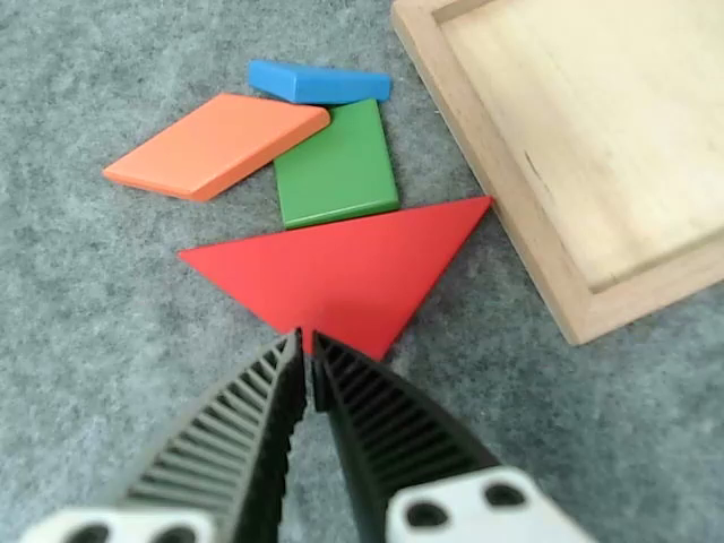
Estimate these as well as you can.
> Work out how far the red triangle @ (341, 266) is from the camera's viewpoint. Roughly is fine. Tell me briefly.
Looking through the camera, the red triangle @ (341, 266) is about 6 in away.
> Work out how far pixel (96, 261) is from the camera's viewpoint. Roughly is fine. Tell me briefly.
Looking through the camera, pixel (96, 261) is about 7 in away.
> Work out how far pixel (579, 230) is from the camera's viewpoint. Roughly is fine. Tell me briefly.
Looking through the camera, pixel (579, 230) is about 6 in away.
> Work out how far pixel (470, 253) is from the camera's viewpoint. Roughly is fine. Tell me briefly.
Looking through the camera, pixel (470, 253) is about 6 in away.
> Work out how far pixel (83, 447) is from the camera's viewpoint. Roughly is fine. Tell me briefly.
Looking through the camera, pixel (83, 447) is about 6 in away.
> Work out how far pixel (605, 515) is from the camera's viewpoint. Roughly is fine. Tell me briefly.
Looking through the camera, pixel (605, 515) is about 5 in away.
